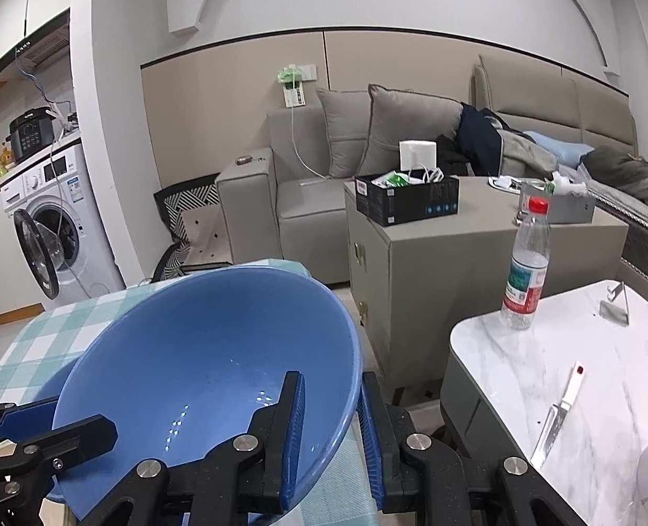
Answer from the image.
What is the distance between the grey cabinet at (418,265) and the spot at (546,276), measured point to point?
33.0 centimetres
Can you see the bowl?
yes
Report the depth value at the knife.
30.0 centimetres
